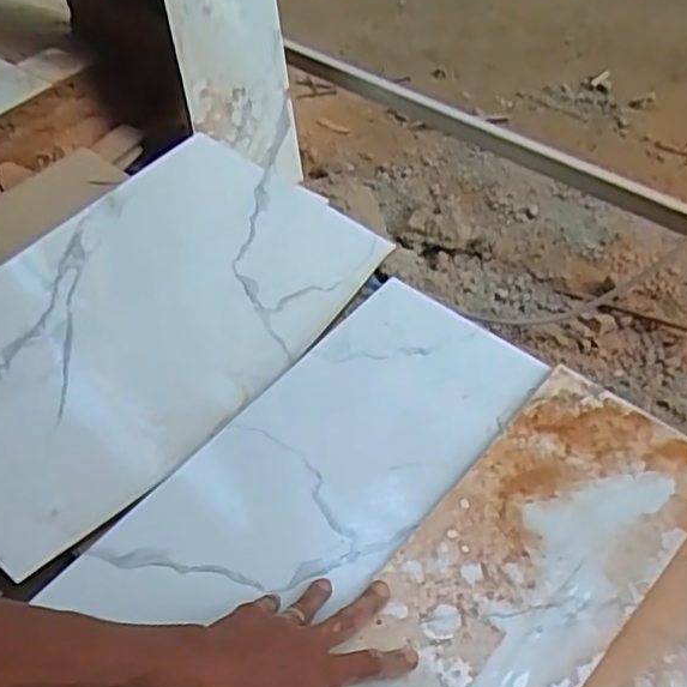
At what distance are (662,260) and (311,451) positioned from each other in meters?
0.62

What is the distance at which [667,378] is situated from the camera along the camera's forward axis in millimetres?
824

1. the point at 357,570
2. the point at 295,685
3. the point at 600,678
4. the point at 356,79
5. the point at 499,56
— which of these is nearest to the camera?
the point at 295,685

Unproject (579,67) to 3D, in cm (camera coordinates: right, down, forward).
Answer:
(44.4, -51.6, 147.7)

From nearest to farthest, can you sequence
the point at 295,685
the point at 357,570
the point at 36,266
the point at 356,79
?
the point at 295,685
the point at 357,570
the point at 36,266
the point at 356,79

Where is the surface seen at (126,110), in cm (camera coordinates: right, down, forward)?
(-31.0, -32.8, 105.2)

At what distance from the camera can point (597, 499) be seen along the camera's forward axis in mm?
565

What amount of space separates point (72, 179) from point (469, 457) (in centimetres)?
61.4

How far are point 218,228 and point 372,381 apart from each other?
27.3 cm

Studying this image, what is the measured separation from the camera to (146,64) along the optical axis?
39.89 inches

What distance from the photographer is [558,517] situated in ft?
1.82

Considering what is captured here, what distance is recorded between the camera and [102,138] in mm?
1046

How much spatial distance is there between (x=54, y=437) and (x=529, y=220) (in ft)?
2.41

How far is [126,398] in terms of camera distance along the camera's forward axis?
65.6cm

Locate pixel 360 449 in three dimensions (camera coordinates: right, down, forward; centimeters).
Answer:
(1.4, 8.9, 60.3)

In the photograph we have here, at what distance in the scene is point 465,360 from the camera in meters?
0.67

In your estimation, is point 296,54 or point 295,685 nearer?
point 295,685

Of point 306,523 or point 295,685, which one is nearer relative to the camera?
point 295,685

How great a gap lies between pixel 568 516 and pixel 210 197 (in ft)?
1.69

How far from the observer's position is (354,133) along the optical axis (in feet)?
4.03

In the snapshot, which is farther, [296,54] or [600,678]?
[296,54]

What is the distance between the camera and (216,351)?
69.1 centimetres

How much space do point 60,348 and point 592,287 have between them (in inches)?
26.04
